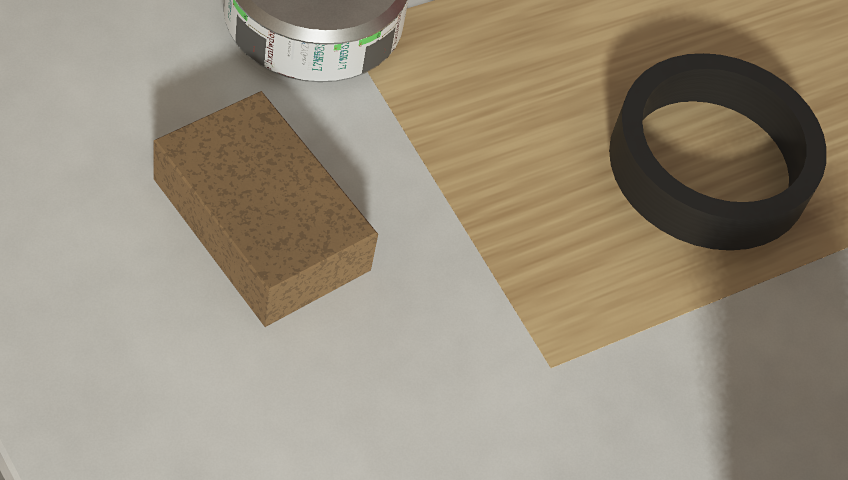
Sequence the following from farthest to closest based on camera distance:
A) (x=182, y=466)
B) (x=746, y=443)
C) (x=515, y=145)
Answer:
(x=515, y=145), (x=746, y=443), (x=182, y=466)

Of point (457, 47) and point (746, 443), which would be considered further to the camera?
point (457, 47)

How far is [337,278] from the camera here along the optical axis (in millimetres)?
642

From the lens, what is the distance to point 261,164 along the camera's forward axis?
0.65 meters

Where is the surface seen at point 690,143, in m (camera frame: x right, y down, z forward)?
(0.124, -0.045, 0.722)

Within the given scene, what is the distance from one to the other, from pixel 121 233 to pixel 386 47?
0.499 ft

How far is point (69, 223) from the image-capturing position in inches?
25.61

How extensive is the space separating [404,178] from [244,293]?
0.10 metres

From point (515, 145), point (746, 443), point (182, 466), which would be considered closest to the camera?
point (182, 466)

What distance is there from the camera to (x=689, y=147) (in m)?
0.72

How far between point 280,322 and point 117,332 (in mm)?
66

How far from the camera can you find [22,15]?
2.330ft

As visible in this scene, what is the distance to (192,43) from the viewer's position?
71.5cm

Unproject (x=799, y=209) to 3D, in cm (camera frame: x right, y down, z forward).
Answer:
(16.7, -1.4, 68.6)

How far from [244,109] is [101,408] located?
0.14 m

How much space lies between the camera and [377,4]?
0.70 meters

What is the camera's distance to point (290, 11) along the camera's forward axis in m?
0.69

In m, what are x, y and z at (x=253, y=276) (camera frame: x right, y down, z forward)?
(-0.068, 0.015, 0.619)

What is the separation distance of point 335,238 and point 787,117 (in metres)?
0.23

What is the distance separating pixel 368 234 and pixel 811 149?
0.21 metres

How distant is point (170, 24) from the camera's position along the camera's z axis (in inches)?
28.33

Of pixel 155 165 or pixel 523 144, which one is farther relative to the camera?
pixel 523 144
